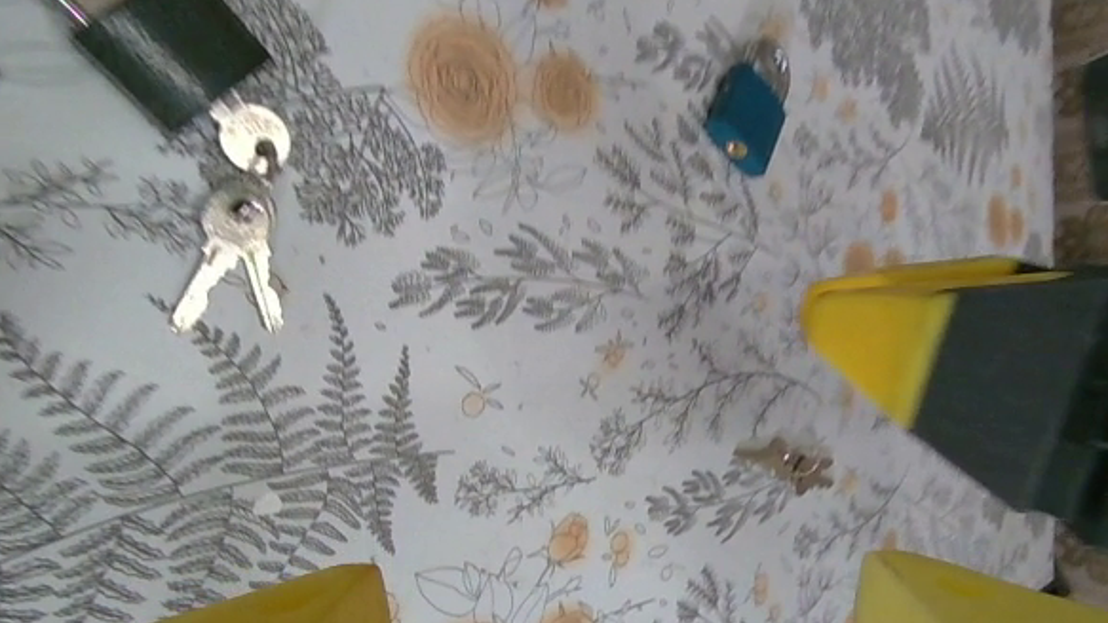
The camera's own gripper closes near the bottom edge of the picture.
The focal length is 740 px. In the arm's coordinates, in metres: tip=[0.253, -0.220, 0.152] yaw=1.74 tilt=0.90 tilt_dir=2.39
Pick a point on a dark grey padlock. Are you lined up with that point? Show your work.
Dark grey padlock: pixel (173, 46)
Going straight down, the gripper lands at: (249, 476)
Gap right in the image ≈ -0.022 m
Gap up in the image ≈ 0.103 m
Image right, in the arm's axes = (cos(yaw), sin(yaw)) = (cos(1.74), sin(1.74)) = (-0.168, 0.986)
Image up, in the arm's axes = (-sin(yaw), cos(yaw)) = (-0.986, -0.168)
Move = gap right × image right + gap up × image up = -0.022 × (-0.168, 0.986) + 0.103 × (-0.986, -0.168) = (-0.098, -0.039) m
Goal = tip + move = (0.253, -0.220) + (-0.098, -0.039) = (0.155, -0.259) m
Distance to move = √((-0.098)² + (-0.039)²) = 0.105 m
Lined up (within 0.02 m)? 0.105 ≥ 0.02, so no
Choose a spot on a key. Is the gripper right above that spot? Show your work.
Key: pixel (236, 217)
Going straight down, the gripper lands at: (249, 476)
Gap right in the image ≈ -0.005 m
Gap up in the image ≈ 0.068 m
Image right, in the arm's axes = (cos(yaw), sin(yaw)) = (cos(1.74), sin(1.74)) = (-0.168, 0.986)
Image up, in the arm's axes = (-sin(yaw), cos(yaw)) = (-0.986, -0.168)
Move = gap right × image right + gap up × image up = -0.005 × (-0.168, 0.986) + 0.068 × (-0.986, -0.168) = (-0.066, -0.016) m
Goal = tip + move = (0.253, -0.220) + (-0.066, -0.016) = (0.187, -0.236) m
Distance to move = √((-0.066)² + (-0.016)²) = 0.068 m
Lined up (within 0.02 m)? 0.068 ≥ 0.02, so no
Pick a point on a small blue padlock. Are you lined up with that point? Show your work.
Small blue padlock: pixel (744, 124)
Going straight down, the gripper lands at: (249, 476)
Gap right in the image ≈ 0.194 m
Gap up in the image ≈ 0.128 m
Image right, in the arm's axes = (cos(yaw), sin(yaw)) = (cos(1.74), sin(1.74)) = (-0.168, 0.986)
Image up, in the arm's axes = (-sin(yaw), cos(yaw)) = (-0.986, -0.168)
Move = gap right × image right + gap up × image up = 0.194 × (-0.168, 0.986) + 0.128 × (-0.986, -0.168) = (-0.159, 0.170) m
Goal = tip + move = (0.253, -0.220) + (-0.159, 0.170) = (0.094, -0.050) m
Distance to move = √((-0.159)² + 0.170²) = 0.233 m
Lined up (within 0.02 m)? 0.233 ≥ 0.02, so no
